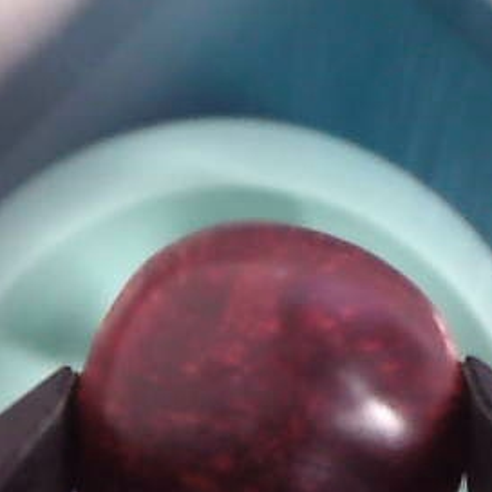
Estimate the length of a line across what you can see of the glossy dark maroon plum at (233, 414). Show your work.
Physical span ≈ 5.1 cm
Edge pixels: (81, 382), (461, 462)
Span in the image = sqrt((461 - 81)^2 + (462 - 382)^2) = 388 px
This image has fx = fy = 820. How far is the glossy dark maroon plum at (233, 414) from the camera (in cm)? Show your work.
Depth = focal length * physical span / span in the image = 820 * 5.1 / 388 = 10.8 cm
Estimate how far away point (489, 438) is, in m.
0.106
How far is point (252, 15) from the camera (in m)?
0.234
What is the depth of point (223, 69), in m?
0.230
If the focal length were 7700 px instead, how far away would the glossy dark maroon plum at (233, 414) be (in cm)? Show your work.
Depth = focal length * physical span / span in the image = 7700 * 5.1 / 388 = 101.2 cm
